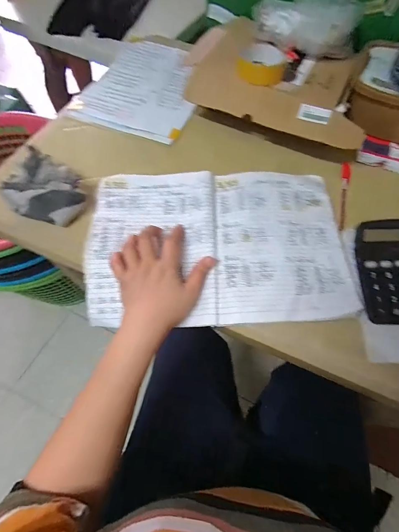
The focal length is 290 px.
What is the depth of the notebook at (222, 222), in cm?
43.3
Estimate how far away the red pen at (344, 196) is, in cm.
48.0
